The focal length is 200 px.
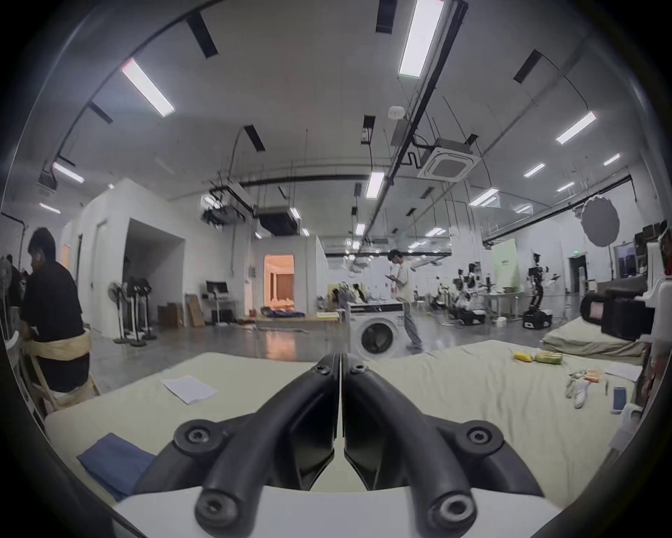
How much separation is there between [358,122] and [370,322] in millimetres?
5134

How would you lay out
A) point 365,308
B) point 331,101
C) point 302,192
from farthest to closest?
point 302,192 → point 331,101 → point 365,308

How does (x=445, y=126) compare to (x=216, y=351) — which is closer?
(x=216, y=351)

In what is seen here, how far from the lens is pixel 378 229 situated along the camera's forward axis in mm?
9432

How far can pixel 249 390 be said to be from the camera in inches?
25.66

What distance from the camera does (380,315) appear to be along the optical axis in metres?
2.02

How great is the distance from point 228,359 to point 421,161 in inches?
173.65

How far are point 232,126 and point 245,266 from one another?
14.695 ft

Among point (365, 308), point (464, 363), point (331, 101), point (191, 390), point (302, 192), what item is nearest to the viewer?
point (191, 390)

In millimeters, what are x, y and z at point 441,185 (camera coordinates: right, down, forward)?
(4512, -3619, 7254)

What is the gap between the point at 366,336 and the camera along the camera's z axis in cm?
207.9

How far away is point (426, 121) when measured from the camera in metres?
4.04

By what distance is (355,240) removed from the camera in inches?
370.43

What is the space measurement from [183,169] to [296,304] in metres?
6.71

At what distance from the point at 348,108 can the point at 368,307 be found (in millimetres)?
4808

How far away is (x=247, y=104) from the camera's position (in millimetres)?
3398

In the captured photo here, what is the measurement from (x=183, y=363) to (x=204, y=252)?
5533mm

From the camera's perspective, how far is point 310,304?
6.87 m

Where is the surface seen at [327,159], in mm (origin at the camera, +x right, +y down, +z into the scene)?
(-308, -3709, 6015)

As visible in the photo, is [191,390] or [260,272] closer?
[191,390]

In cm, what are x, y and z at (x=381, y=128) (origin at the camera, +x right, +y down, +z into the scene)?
(126.5, -397.2, 456.6)

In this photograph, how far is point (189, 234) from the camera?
4.52 metres

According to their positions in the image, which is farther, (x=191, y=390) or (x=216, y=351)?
(x=216, y=351)
